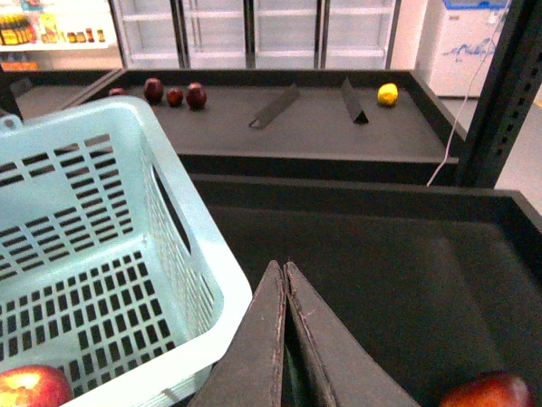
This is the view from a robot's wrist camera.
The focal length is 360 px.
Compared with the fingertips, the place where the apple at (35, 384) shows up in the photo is lower.
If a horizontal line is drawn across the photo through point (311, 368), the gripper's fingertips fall above it.
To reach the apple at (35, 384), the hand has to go left.
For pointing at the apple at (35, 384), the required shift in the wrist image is down.
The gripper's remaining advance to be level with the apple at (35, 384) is 10.6 centimeters.
